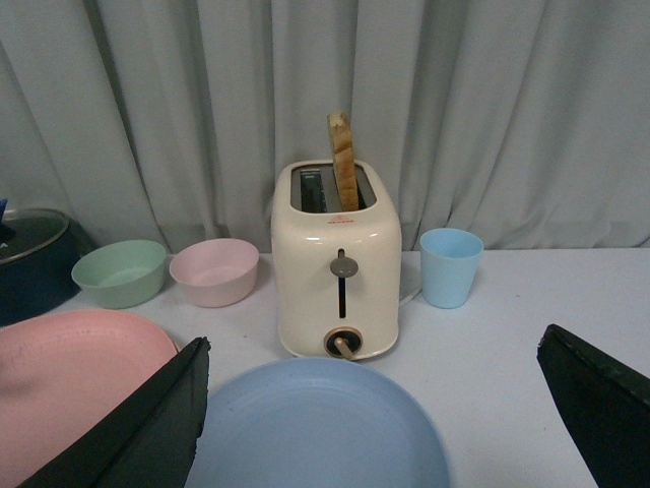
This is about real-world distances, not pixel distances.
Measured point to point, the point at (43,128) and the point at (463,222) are 0.582 m apart.
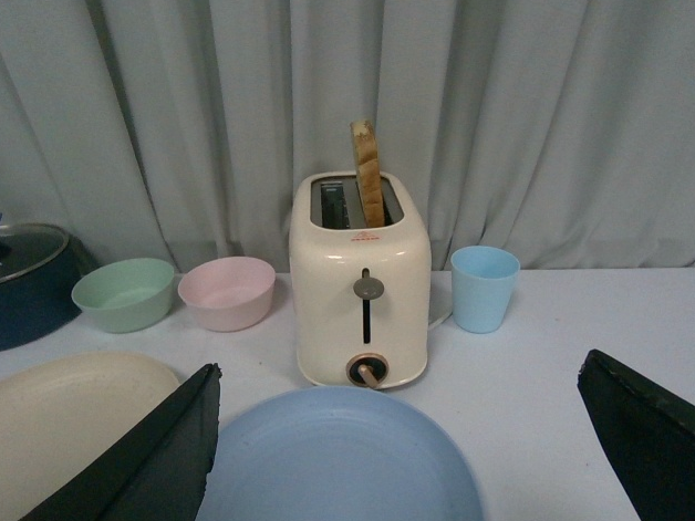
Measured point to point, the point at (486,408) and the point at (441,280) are 0.235 m apart.
